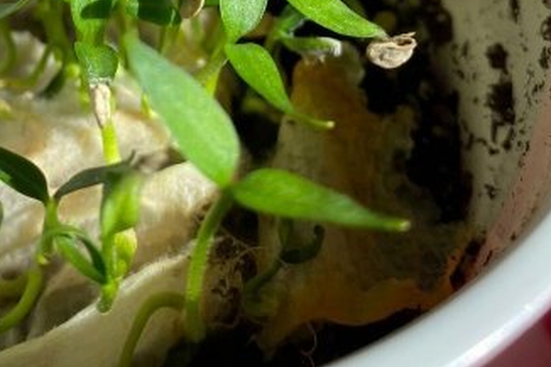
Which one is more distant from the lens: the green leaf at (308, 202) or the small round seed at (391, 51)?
small round seed
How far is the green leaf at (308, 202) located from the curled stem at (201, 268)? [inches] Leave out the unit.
0.7
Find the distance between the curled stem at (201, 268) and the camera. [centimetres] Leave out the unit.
11.0
